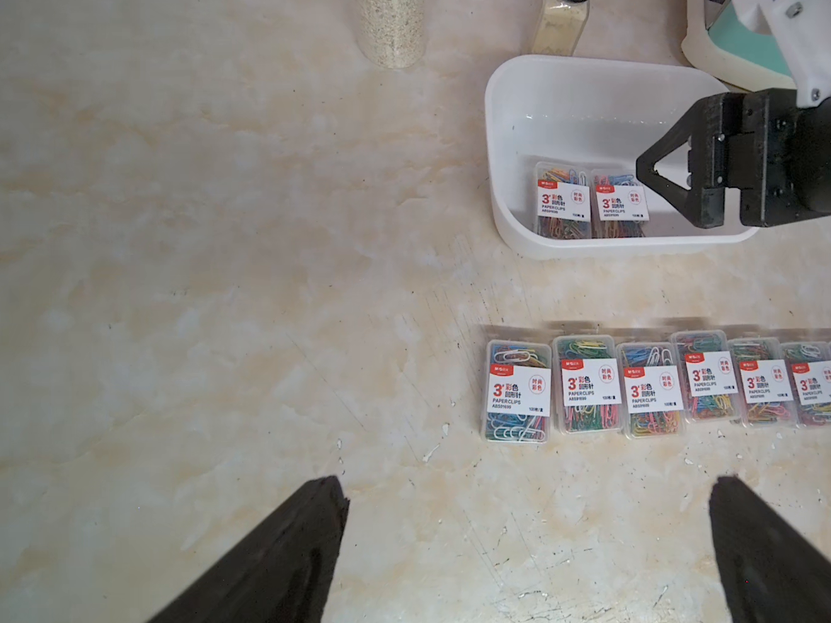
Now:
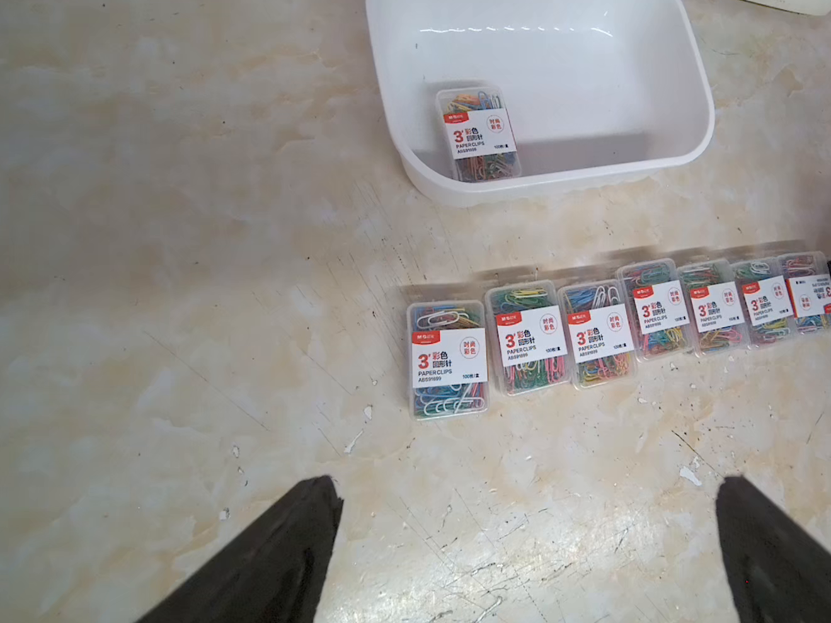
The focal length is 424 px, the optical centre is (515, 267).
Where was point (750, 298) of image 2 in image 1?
[799, 377]
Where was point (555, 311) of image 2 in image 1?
[613, 363]
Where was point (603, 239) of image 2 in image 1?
[660, 306]
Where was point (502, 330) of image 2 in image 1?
[565, 373]
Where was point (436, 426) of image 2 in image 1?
[500, 452]
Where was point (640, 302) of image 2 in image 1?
[691, 366]
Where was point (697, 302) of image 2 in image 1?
[746, 374]
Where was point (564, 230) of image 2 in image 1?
[626, 295]
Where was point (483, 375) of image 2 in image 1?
[546, 411]
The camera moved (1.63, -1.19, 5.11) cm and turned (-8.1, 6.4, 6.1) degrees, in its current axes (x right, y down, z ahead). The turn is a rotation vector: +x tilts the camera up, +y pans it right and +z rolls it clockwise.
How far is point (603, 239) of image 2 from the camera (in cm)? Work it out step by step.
Same point in image 1: (660, 306)
Lens distortion: small
Without the rotation = (660, 306) rotated by (8.1, -6.4, -6.1) degrees = (609, 233)
Disparity in x = 609 - 603 = 6 px, too small to triangulate
Depth ≈ 34.2 cm
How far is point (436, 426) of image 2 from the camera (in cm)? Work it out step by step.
Same point in image 1: (500, 452)
Lens distortion: small, but non-square pixels can throw off triangulation
Depth ≈ 28.1 cm
